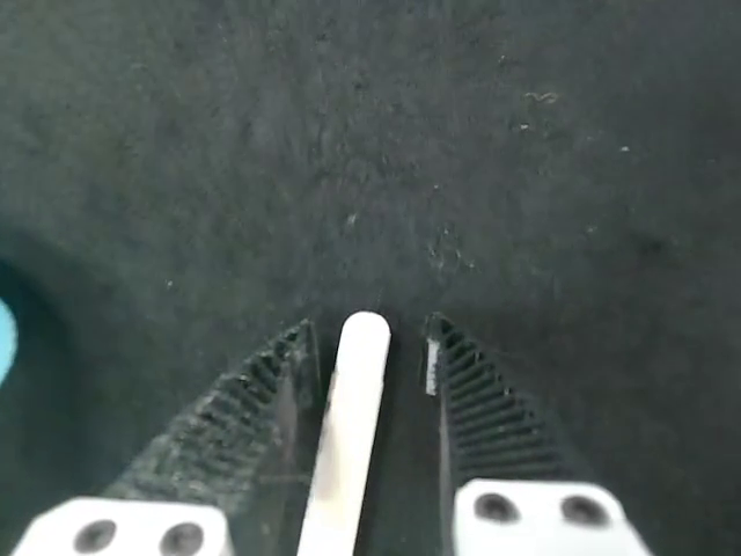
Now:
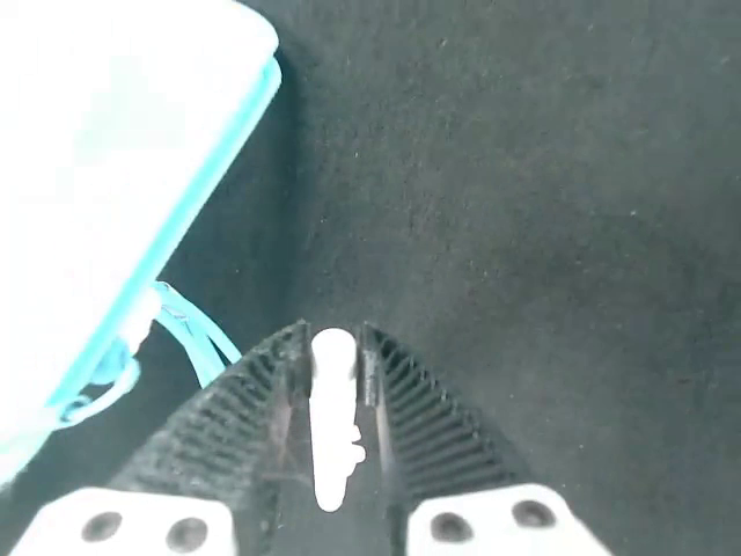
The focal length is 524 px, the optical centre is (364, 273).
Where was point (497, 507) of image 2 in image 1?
on the gripper
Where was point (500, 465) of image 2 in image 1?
on the gripper
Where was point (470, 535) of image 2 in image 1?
on the gripper
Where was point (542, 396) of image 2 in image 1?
out of view
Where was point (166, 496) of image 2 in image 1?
on the gripper
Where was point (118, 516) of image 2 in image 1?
on the gripper
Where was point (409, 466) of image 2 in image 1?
on the gripper
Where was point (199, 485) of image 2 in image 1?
on the gripper
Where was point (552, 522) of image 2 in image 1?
on the gripper
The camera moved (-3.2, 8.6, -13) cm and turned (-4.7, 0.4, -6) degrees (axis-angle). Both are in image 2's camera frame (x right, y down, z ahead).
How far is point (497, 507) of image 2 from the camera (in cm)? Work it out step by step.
Same point in image 1: it moves with the camera, so can't triangulate
Estimated depth: about 7.7 cm
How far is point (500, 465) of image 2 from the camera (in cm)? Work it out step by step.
Same point in image 1: it moves with the camera, so can't triangulate
Estimated depth: about 8.9 cm
